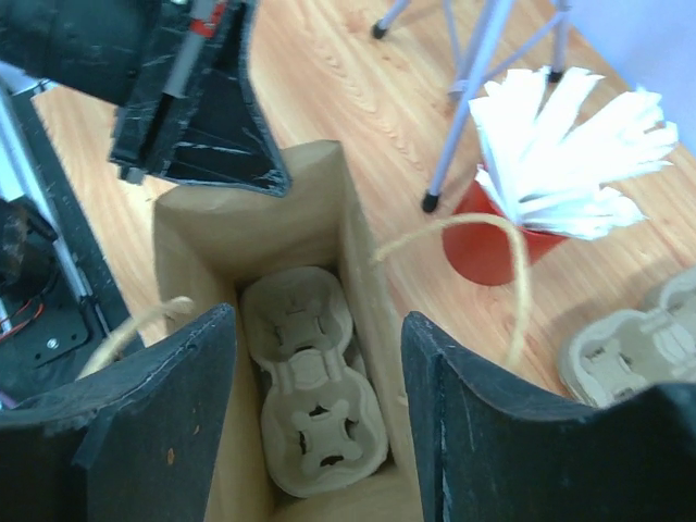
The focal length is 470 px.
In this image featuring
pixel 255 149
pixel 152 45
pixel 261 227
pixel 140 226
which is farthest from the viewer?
pixel 140 226

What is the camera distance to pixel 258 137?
9.66 inches

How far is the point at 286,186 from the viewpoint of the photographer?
0.916 feet

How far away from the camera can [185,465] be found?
99mm

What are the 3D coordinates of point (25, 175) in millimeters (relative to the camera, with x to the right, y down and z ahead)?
(-395, -105, 556)

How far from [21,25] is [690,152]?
2.377ft

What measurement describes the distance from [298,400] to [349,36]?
1.621ft

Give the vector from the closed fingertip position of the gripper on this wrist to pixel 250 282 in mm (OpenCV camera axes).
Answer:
(-85, 3, 302)

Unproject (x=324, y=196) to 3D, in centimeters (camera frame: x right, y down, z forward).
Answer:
(-1.6, -4.4, 31.8)

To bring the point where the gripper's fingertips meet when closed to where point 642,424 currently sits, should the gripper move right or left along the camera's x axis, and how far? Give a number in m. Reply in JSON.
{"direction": "right", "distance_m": 0.033}

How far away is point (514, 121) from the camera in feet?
1.306

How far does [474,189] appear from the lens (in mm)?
439

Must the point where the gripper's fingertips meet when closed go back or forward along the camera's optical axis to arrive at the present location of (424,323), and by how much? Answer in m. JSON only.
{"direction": "back", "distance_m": 0.024}

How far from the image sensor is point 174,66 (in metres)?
0.184

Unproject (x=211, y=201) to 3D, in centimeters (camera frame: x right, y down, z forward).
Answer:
(-8.3, -3.6, 28.1)

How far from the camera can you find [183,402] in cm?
9.7

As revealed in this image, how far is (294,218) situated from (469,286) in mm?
277

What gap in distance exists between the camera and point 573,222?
1.170 feet

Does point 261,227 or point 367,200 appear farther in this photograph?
point 367,200

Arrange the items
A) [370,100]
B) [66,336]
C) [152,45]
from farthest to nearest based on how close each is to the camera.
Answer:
[370,100]
[66,336]
[152,45]

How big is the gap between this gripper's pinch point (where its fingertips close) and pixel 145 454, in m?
0.076

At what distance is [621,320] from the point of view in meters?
0.462

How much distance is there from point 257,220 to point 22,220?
26.6 centimetres

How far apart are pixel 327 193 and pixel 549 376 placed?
0.352 meters

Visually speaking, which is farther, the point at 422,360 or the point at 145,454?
the point at 422,360

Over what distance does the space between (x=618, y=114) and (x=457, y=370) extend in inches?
14.49

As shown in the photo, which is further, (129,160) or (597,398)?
(597,398)
